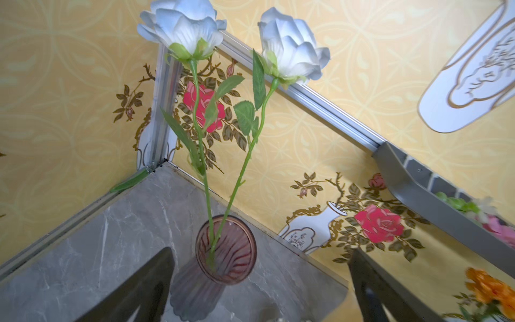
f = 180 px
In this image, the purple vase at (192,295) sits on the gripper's left.
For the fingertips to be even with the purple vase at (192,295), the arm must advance 119 millimetres.
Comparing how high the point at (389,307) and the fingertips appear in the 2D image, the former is lower.
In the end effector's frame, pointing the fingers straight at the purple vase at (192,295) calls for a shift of 119 millimetres to the left and 265 millimetres down.
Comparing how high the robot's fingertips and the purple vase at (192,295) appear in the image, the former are higher.
